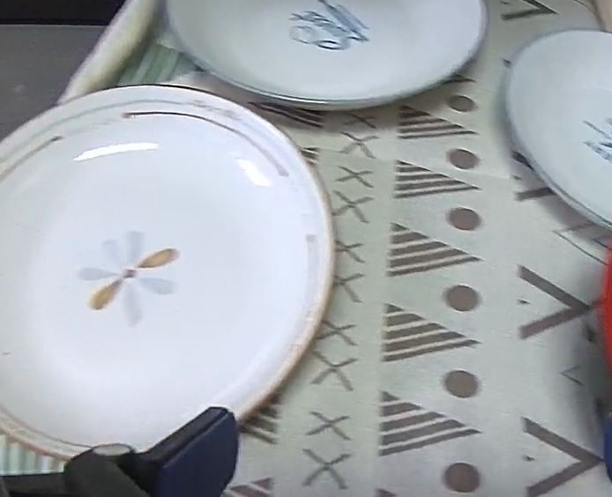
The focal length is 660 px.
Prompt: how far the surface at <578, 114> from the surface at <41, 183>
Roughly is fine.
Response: 31 centimetres.

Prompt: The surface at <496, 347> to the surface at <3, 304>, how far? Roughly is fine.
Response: 24 centimetres.

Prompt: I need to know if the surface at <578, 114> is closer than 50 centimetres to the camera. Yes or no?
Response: Yes.

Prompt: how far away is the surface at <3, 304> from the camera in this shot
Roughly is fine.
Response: 29 centimetres.

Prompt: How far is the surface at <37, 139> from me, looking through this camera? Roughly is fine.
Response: 32 centimetres.

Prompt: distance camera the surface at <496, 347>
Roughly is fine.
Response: 30 centimetres.

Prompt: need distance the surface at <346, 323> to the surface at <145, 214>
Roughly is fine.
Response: 11 centimetres.

